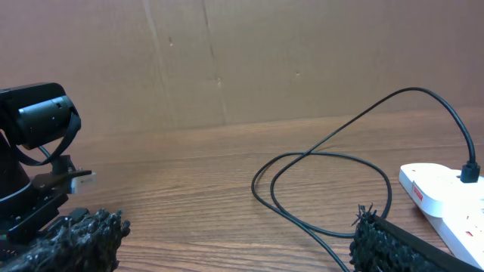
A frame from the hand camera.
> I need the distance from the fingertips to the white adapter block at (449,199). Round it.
about 11 inches
